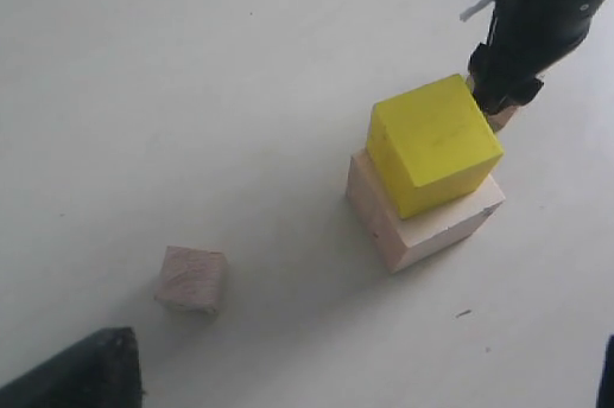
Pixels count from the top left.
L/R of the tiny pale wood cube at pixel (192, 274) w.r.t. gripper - left
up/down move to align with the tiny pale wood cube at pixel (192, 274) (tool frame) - 0.106 meters down
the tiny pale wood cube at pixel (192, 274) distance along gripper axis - 0.265 meters
